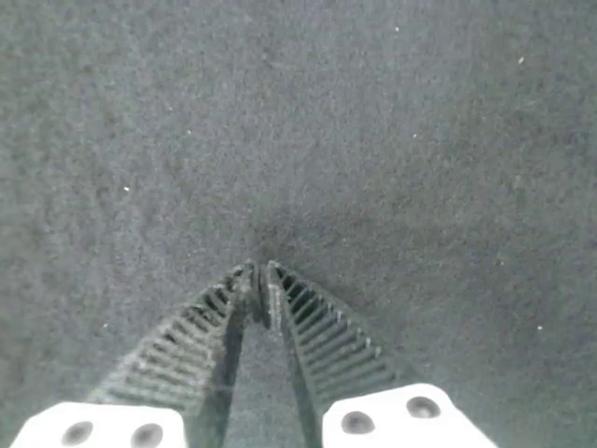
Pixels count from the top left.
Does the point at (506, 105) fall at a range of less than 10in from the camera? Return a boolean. true
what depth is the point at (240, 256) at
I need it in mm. Close to 130mm.
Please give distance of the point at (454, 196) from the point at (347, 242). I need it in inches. Somewhere around 1.4in.
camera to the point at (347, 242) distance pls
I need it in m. Its depth is about 0.129m.
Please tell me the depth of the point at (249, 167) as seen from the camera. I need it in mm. Somewhere near 125mm.
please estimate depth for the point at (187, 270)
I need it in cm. About 13.1cm.
